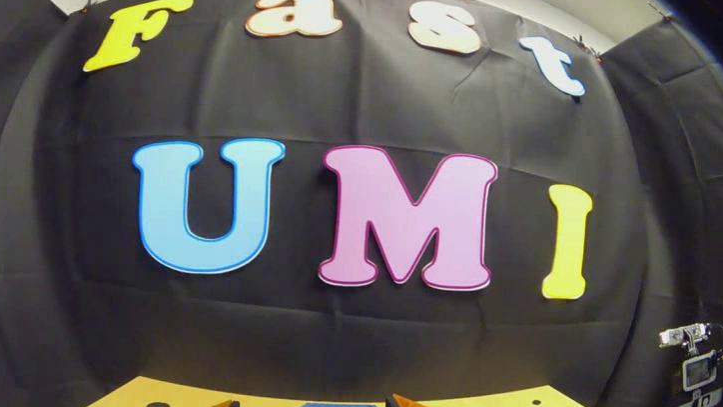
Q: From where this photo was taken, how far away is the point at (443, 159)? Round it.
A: 65cm
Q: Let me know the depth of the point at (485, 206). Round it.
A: 65cm
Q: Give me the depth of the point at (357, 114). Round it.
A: 65cm
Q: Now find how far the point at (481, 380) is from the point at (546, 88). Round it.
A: 86cm
